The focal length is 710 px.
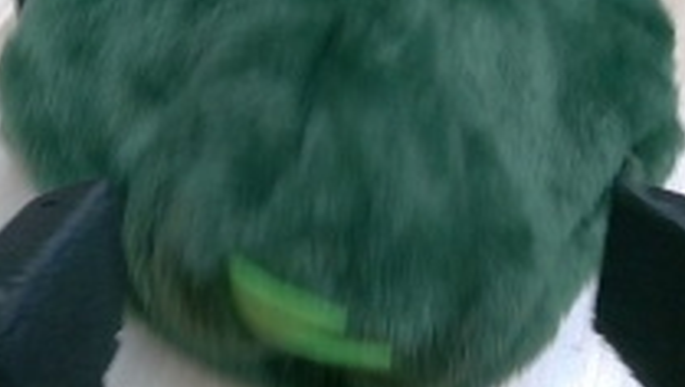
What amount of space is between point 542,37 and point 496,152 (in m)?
0.03

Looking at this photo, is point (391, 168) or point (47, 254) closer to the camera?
point (47, 254)

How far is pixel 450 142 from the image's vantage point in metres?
0.12

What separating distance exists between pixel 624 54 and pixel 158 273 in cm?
10.2

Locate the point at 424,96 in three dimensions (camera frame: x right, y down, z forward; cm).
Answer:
(1.4, -1.6, 12.2)

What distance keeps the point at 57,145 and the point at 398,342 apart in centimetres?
8.4

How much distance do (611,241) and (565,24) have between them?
5.8 centimetres

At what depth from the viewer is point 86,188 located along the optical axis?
0.295 feet

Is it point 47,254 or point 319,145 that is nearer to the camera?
point 47,254

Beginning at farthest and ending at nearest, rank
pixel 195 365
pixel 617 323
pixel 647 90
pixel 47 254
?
pixel 195 365
pixel 647 90
pixel 617 323
pixel 47 254

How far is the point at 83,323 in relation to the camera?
0.269 ft

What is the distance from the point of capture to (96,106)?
14.5 centimetres

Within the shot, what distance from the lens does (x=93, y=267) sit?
0.279ft

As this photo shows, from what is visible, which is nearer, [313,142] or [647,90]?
[313,142]

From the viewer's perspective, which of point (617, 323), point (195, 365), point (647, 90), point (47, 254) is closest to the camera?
point (47, 254)

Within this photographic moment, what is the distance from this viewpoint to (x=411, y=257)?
115mm

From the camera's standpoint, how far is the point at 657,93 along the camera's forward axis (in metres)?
0.15

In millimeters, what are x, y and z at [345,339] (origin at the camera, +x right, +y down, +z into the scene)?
(0, 23, 115)

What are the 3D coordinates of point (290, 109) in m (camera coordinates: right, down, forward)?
(-0.009, -0.014, 0.119)

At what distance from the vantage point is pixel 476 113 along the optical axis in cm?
12.5

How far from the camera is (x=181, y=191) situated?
121 mm

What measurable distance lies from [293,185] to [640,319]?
2.13 inches

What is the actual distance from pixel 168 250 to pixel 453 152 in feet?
0.17
